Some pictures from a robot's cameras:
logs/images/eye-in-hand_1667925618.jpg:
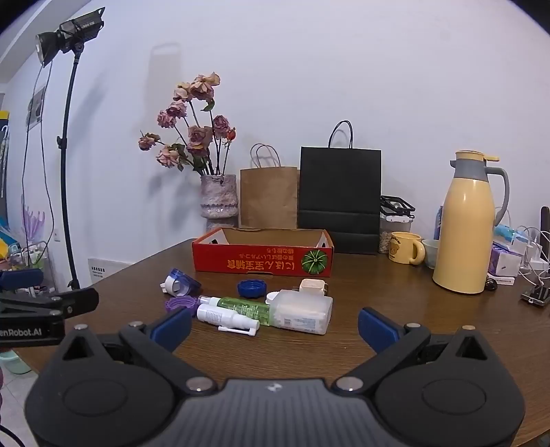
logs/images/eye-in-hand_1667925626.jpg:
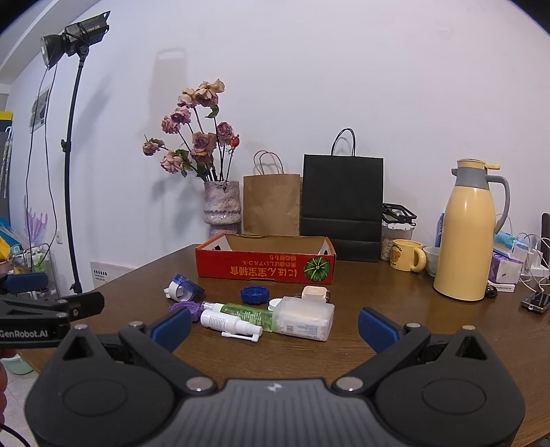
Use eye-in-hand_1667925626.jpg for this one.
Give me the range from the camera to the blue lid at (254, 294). roughly 0.461m
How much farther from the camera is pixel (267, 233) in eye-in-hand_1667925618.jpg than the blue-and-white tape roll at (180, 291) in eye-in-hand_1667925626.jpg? 0.340m
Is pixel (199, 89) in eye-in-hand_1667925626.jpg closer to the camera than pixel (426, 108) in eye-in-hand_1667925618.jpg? yes
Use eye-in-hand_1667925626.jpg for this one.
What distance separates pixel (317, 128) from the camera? roughly 0.821m
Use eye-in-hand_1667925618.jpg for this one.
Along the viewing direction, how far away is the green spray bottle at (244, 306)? roughly 0.377m
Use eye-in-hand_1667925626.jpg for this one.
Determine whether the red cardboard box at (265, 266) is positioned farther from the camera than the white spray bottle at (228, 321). yes
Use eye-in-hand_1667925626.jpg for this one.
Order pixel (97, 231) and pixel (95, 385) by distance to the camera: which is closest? pixel (95, 385)
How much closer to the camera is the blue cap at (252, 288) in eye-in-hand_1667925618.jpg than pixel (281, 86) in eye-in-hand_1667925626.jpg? 0.326m
